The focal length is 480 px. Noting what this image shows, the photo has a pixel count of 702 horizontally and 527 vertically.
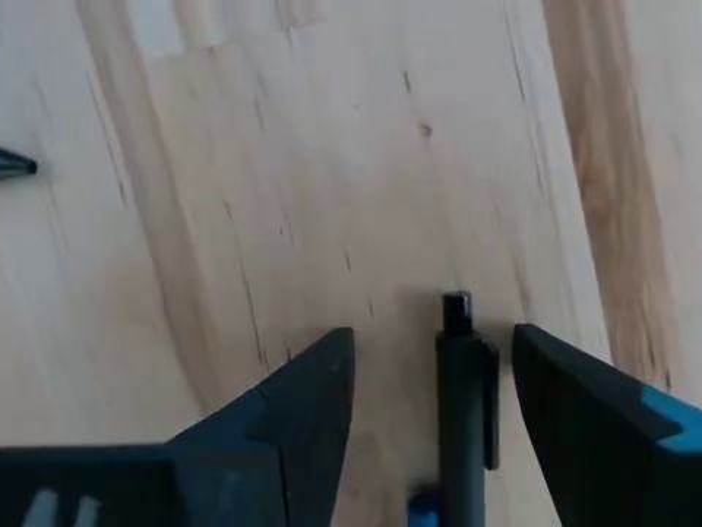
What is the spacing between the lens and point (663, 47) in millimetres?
83

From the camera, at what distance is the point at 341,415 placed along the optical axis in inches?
3.45

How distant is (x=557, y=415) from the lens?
0.08m

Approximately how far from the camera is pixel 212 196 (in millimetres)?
94

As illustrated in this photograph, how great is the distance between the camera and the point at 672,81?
84mm

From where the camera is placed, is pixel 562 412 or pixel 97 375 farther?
pixel 97 375

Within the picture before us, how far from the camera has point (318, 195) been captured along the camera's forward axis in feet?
0.30

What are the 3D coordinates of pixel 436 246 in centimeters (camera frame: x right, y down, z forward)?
(1.7, -0.3, 9.1)

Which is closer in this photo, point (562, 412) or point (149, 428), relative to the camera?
point (562, 412)

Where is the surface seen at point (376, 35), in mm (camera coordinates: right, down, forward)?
(5, -42, 87)

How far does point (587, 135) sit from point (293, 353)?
0.07m

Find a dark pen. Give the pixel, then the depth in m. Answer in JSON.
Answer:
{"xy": [462, 395], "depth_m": 0.089}

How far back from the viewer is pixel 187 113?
9.2 centimetres

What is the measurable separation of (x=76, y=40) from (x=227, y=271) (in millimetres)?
50

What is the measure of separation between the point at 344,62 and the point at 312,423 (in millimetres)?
64

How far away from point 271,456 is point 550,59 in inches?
3.22

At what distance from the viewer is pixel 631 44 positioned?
8.4 cm
